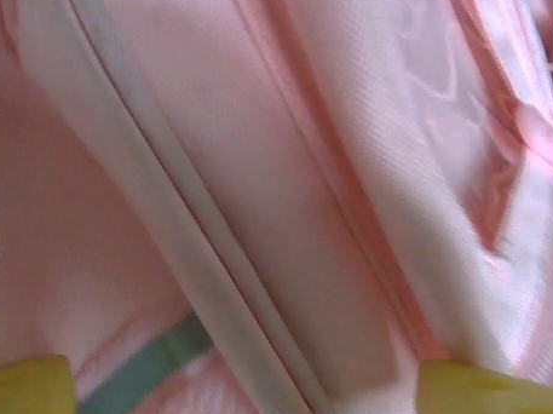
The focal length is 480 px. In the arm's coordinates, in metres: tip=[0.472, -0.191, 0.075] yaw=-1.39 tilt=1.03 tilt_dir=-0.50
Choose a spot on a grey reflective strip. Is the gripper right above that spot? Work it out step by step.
Grey reflective strip: at (182, 344)
Going straight down, the gripper lands at: (244, 381)
Error right in the picture ≈ -0.008 m
Error up in the picture ≈ 0.008 m
Picture right, in the arm's axes = (cos(yaw), sin(yaw)) = (cos(-1.39), sin(-1.39)) = (0.180, -0.984)
Picture up, in the arm's axes = (-sin(yaw), cos(yaw)) = (0.984, 0.180)
Move = error right × picture right + error up × picture up = -0.008 × (0.180, -0.984) + 0.008 × (0.984, 0.180) = (0.006, 0.009) m
Target = tip + move = (0.472, -0.191) + (0.006, 0.009) = (0.478, -0.182) m
Distance to move = √(0.006² + 0.009²) = 0.011 m
Lined up (within 0.02 m)? 0.011 < 0.02, so yes
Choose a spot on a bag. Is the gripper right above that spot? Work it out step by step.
Bag: at (300, 131)
Going straight down, the gripper lands at: (244, 381)
Error right in the picture ≈ 0.002 m
Error up in the picture ≈ 0.049 m
Picture right, in the arm's axes = (cos(yaw), sin(yaw)) = (cos(-1.39), sin(-1.39)) = (0.180, -0.984)
Picture up, in the arm's axes = (-sin(yaw), cos(yaw)) = (0.984, 0.180)
Move = error right × picture right + error up × picture up = 0.002 × (0.180, -0.984) + 0.049 × (0.984, 0.180) = (0.049, 0.007) m
Target = tip + move = (0.472, -0.191) + (0.049, 0.007) = (0.521, -0.184) m
Distance to move = √(0.049² + 0.007²) = 0.049 m
Lined up (within 0.02 m)? 0.049 ≥ 0.02, so no
